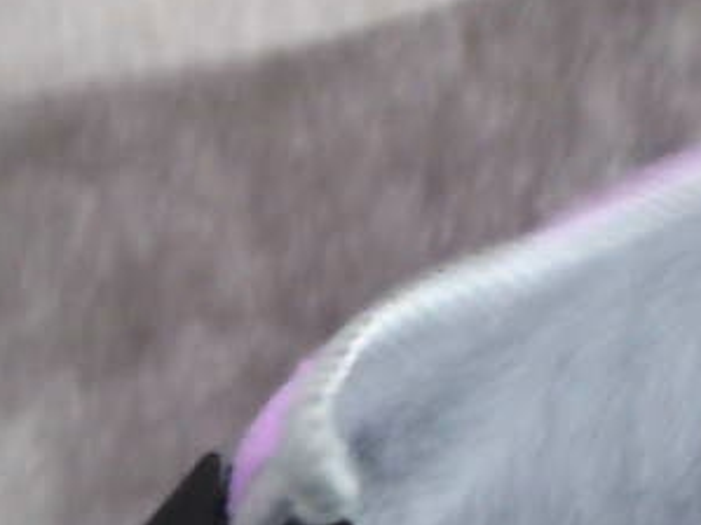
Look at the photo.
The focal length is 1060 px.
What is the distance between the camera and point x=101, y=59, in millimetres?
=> 149mm, roughly.
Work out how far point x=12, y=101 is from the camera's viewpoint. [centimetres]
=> The camera is 14cm from point x=12, y=101.
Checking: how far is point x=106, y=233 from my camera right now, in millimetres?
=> Looks like 151mm.
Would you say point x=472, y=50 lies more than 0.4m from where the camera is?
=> nope
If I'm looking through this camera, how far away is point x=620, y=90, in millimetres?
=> Looks like 205mm.
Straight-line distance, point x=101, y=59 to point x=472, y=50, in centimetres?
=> About 7cm, straight-line.
